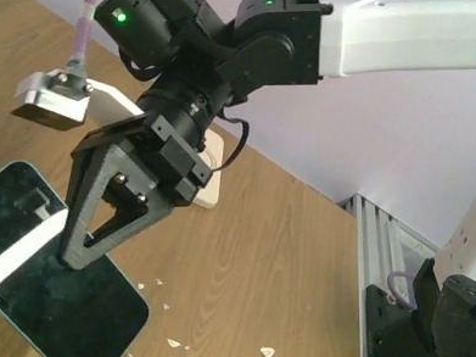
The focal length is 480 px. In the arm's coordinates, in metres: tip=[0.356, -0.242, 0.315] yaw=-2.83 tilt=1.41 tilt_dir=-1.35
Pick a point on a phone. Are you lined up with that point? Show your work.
Phone: at (80, 317)
Where the gripper would land if lowered straight down: below the picture
Error right in the picture ≈ 0.021 m
Error up in the picture ≈ 0.120 m
Picture right, in the arm's axes = (cos(yaw), sin(yaw)) = (cos(-2.83), sin(-2.83)) = (-0.952, -0.307)
Picture up, in the arm's axes = (-sin(yaw), cos(yaw)) = (0.307, -0.952)
Move = error right × picture right + error up × picture up = 0.021 × (-0.952, -0.307) + 0.120 × (0.307, -0.952) = (0.017, -0.121) m
Goal = tip + move = (0.356, -0.242) + (0.017, -0.121) = (0.373, -0.363) m
Length of the move = √(0.017² + (-0.121)²) = 0.122 m
Lined up (within 0.02 m)? 0.122 ≥ 0.02, so no
